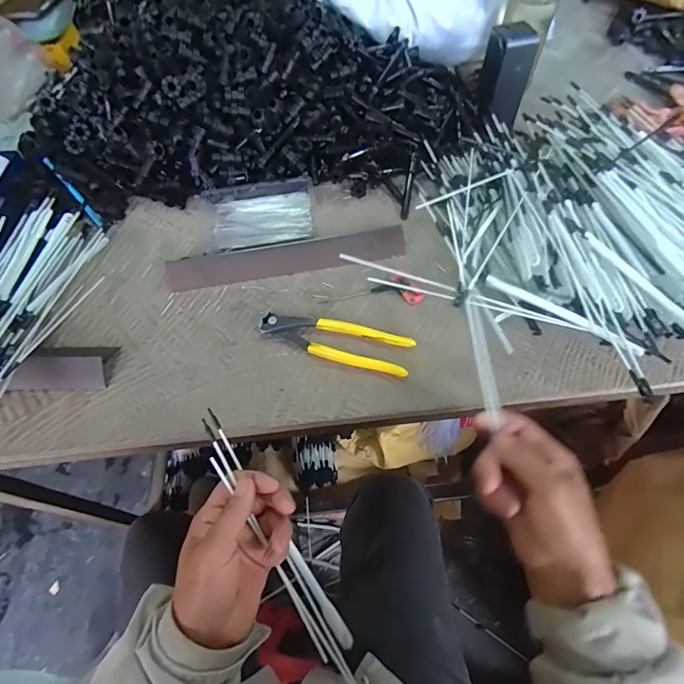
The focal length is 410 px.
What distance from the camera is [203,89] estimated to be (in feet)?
1.80

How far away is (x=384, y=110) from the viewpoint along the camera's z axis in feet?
1.96

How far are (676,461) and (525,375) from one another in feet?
1.29

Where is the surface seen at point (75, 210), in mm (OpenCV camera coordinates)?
(-331, -164, 514)

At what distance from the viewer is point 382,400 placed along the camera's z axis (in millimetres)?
406

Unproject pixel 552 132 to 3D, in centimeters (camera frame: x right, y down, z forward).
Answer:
(24.7, -24.6, 48.6)

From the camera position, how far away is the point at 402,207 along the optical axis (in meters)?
0.55

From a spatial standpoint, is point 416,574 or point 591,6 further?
point 591,6

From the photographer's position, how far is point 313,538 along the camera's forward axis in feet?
3.52

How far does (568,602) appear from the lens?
0.927 feet

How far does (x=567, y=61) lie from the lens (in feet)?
2.54

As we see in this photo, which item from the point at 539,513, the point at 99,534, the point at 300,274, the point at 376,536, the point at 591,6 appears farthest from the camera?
the point at 99,534

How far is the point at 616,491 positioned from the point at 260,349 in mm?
641

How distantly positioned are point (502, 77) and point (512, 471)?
1.760 ft

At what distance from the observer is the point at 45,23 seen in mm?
687

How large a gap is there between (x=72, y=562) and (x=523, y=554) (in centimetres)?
123.4

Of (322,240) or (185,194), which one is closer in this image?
(322,240)

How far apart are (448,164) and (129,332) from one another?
1.512 feet

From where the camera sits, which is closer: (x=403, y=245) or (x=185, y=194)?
(x=403, y=245)

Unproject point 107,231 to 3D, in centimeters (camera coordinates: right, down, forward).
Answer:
(-30.6, -14.4, 53.8)

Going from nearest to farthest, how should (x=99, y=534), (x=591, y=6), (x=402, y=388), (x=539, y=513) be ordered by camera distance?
(x=539, y=513), (x=402, y=388), (x=591, y=6), (x=99, y=534)

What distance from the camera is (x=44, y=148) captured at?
0.58 metres

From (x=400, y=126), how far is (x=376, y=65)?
0.10m
